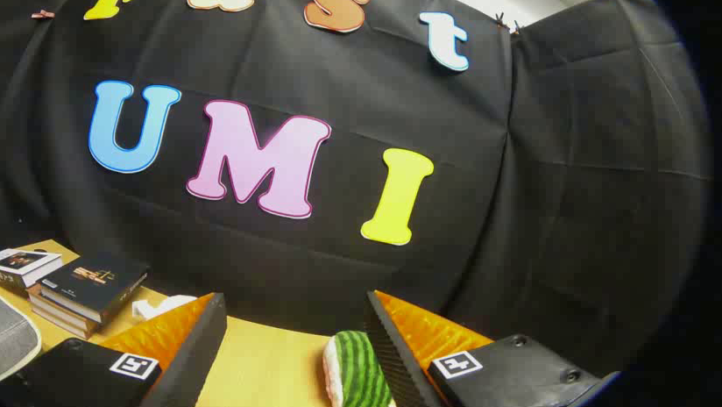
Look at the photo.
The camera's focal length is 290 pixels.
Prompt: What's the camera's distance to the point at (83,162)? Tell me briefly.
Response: It's 57.3 centimetres away.

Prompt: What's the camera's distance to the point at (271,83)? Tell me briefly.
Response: It's 69.5 centimetres away.

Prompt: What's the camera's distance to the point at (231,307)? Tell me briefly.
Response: It's 74.9 centimetres away.

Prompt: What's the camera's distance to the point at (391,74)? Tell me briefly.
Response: It's 77.2 centimetres away.

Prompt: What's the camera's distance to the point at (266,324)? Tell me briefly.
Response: It's 78.2 centimetres away.

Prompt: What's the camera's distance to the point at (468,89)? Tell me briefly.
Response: It's 83.3 centimetres away.

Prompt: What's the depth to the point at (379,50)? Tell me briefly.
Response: Somewhere near 75.2 centimetres.

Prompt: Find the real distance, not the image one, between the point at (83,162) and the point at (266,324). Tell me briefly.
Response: Estimated: 83.2 centimetres.

